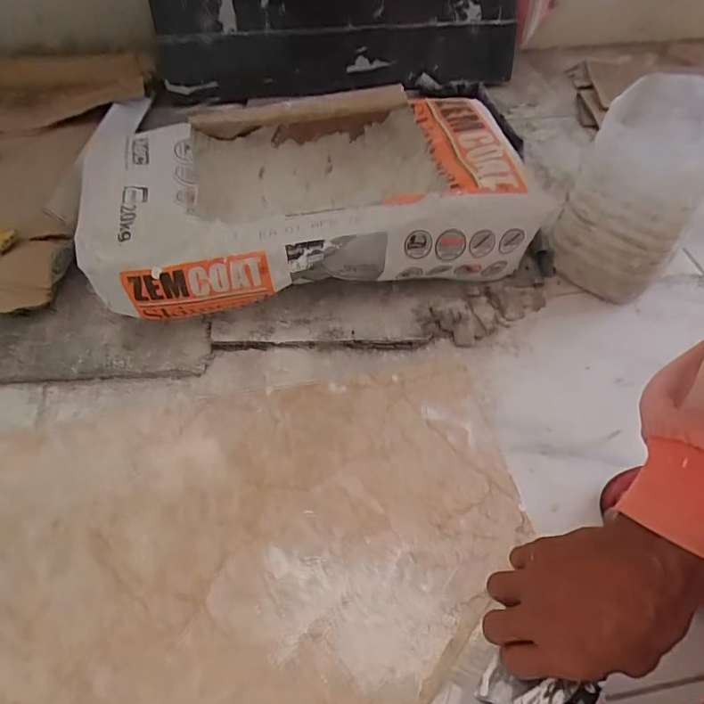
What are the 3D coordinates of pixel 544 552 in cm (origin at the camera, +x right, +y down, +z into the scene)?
(12.3, 12.7, 32.8)

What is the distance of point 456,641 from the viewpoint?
0.395 meters

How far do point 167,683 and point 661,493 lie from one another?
1.184ft

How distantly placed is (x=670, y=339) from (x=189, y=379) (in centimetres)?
53.9

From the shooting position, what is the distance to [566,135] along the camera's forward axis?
0.829 m

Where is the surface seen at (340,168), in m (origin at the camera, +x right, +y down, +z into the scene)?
(-0.015, -0.244, 0.687)

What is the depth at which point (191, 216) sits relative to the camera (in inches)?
20.60

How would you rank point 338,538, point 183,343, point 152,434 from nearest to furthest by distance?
point 338,538, point 152,434, point 183,343

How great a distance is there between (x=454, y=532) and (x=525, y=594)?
11.9 cm

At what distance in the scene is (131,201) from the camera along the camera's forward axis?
21.24 inches

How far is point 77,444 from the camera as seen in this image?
1.615 feet

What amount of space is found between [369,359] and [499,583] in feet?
0.879

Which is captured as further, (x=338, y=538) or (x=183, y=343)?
(x=183, y=343)

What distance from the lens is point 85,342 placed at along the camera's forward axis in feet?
1.805

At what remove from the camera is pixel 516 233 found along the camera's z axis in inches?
21.58

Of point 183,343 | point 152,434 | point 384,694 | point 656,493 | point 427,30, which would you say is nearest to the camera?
point 656,493

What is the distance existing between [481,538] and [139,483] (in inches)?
12.16

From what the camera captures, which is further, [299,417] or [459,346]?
[459,346]

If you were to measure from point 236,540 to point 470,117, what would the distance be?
531mm

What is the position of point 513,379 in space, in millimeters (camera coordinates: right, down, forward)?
(173, 29, 552)

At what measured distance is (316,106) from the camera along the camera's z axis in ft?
2.072

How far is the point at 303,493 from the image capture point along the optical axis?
18.29 inches

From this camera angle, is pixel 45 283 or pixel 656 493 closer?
pixel 656 493
